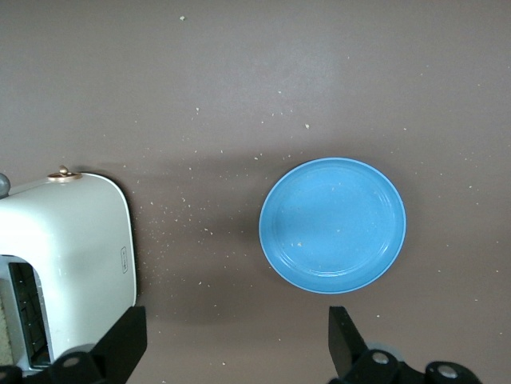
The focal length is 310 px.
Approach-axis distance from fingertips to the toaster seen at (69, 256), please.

15.3 cm.

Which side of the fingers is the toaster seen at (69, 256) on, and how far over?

18.6 cm to the left.

